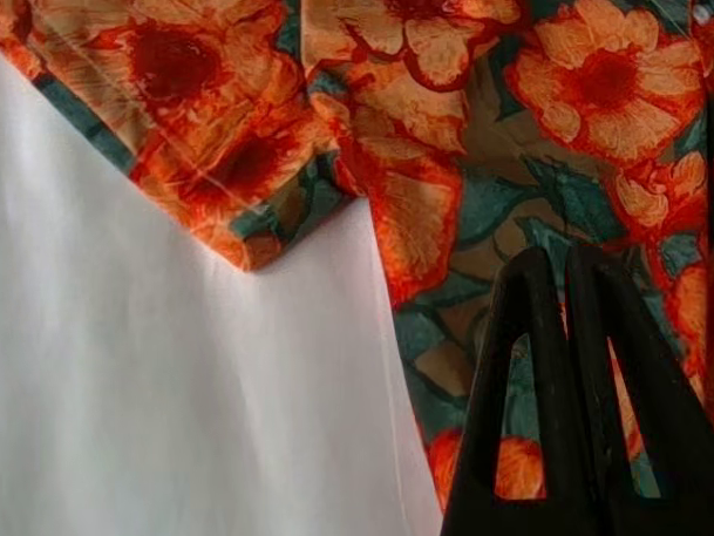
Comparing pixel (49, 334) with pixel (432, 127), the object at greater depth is pixel (432, 127).
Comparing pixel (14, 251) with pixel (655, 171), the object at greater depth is pixel (655, 171).
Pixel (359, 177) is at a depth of 12.4 inches.
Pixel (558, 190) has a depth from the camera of 13.5 inches.
